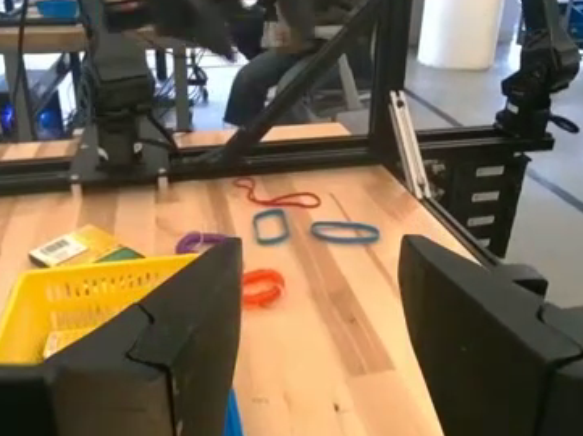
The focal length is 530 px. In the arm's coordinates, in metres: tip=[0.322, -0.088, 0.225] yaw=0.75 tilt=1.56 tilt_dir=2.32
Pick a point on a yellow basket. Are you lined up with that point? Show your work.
Yellow basket: at (67, 299)
Going straight down, the gripper lands: below the picture
Offset right in the picture ≈ -0.180 m
Offset up in the picture ≈ 0.255 m
Picture right, in the arm's axes = (cos(yaw), sin(yaw)) = (cos(0.75), sin(0.75)) = (0.732, 0.682)
Picture up, in the arm's axes = (-sin(yaw), cos(yaw)) = (-0.682, 0.732)
Move = offset right · picture right + offset up · picture up = -0.180 · (0.732, 0.682) + 0.255 · (-0.682, 0.732) = (-0.306, 0.064) m
Target = tip + move = (0.322, -0.088) + (-0.306, 0.064) = (0.016, -0.024) m
Length of the move = √((-0.306)² + 0.064²) = 0.313 m
Lined up (within 0.02 m)? 0.313 ≥ 0.02, so no
